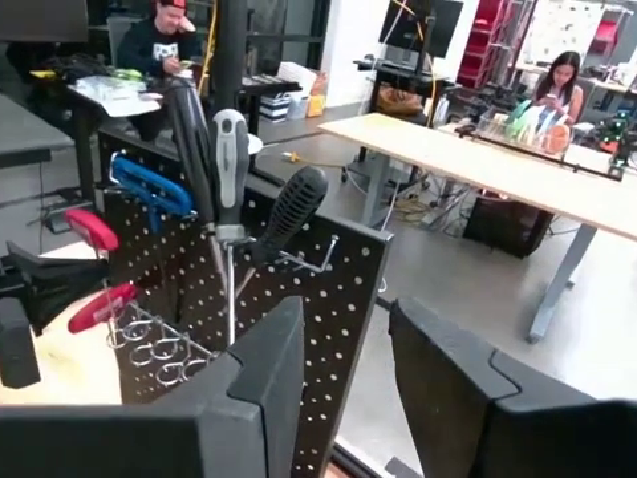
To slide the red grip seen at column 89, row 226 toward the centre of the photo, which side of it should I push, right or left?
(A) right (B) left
B
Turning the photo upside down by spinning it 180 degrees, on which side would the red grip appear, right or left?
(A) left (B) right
B
